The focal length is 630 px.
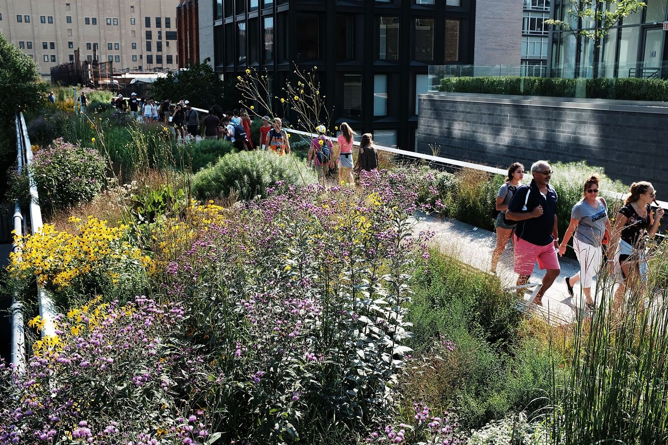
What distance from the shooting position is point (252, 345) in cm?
397

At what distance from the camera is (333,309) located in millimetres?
4434

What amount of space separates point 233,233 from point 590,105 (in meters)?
18.8

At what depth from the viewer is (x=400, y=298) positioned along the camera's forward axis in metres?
4.94

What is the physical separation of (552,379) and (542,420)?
526 millimetres

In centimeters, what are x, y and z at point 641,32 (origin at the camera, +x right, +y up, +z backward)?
(1454, 901, -2959)

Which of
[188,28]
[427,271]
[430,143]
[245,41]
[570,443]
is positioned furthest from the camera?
[188,28]

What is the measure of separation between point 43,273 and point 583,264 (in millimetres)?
5241

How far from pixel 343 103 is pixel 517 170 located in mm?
27448

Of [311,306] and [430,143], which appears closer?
[311,306]

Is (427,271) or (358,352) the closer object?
(358,352)

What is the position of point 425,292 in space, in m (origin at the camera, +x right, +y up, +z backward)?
(0.90, -0.69, -6.18)

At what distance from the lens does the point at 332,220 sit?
6043 millimetres

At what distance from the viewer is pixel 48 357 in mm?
3539

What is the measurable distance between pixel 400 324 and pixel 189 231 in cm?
339

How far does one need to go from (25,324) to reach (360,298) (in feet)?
11.2

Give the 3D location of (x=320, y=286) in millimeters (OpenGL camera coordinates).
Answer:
(-102, -503, -4907)

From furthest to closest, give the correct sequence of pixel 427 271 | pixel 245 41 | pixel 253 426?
1. pixel 245 41
2. pixel 427 271
3. pixel 253 426

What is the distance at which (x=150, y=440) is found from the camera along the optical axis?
3010 millimetres

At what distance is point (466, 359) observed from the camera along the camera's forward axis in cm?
497

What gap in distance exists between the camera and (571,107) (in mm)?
22236

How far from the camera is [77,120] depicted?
57.6 feet

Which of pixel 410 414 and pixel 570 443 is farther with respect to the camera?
pixel 410 414
